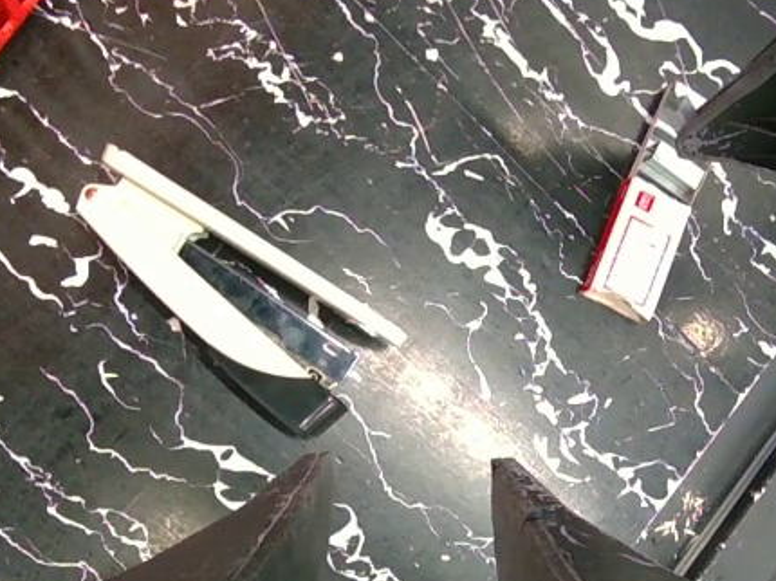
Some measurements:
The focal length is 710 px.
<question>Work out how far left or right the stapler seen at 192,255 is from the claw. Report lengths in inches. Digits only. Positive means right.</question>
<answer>-4.0</answer>
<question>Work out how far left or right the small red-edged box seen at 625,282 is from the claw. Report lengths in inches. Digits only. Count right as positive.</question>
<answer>4.4</answer>
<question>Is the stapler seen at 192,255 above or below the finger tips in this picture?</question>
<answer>Above</answer>
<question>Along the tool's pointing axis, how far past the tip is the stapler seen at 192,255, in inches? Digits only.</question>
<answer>6.6</answer>
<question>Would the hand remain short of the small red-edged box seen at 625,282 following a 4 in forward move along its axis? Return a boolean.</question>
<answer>True</answer>
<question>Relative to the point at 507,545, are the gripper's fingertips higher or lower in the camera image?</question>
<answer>Higher</answer>
